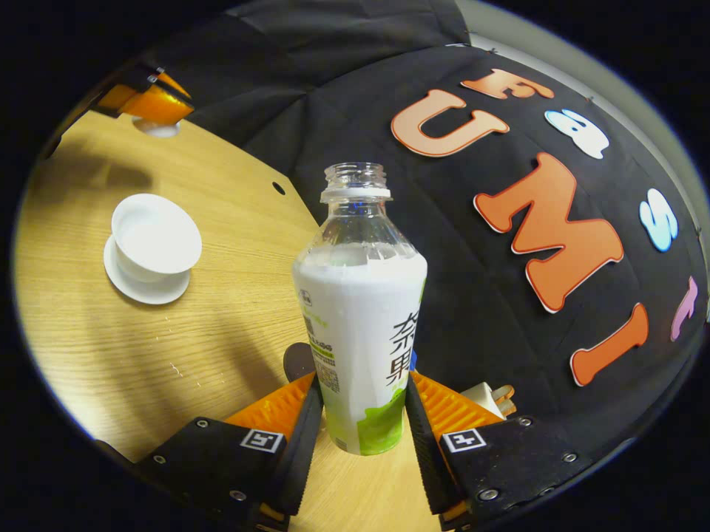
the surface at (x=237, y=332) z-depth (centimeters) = 24
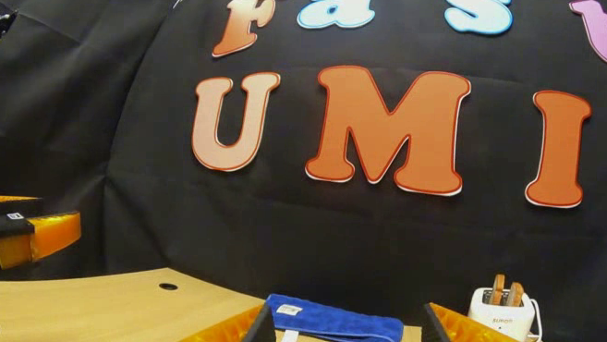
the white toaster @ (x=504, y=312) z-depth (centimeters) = 33
